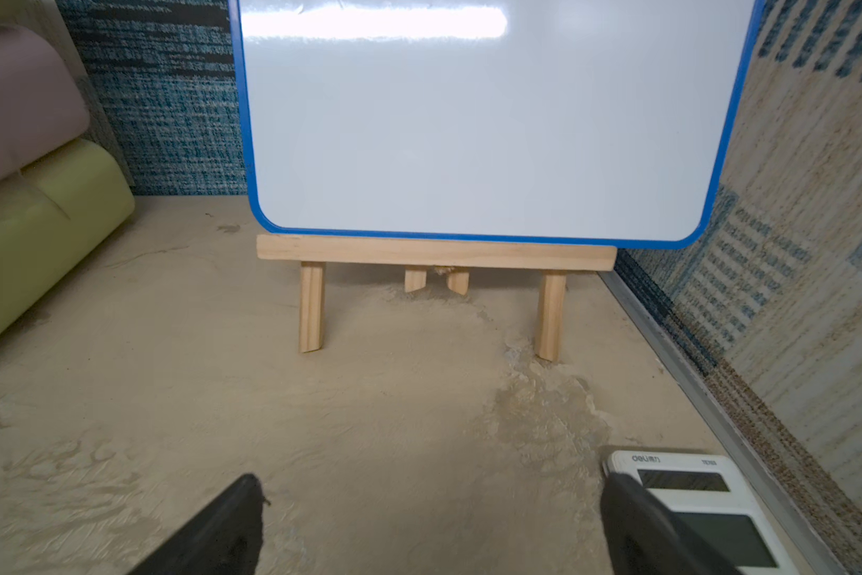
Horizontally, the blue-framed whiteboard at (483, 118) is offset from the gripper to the right.
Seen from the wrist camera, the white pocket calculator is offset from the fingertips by 14.9 cm right.
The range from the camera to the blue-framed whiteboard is 21.3 cm.
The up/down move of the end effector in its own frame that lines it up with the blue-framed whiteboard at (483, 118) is 8.1 cm up.
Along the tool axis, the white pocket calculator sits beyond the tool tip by 5.9 cm.
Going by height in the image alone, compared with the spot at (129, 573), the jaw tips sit higher.
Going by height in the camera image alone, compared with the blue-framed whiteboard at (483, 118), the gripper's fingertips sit lower.
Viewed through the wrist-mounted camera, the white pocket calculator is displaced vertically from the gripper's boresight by 10.1 cm down.
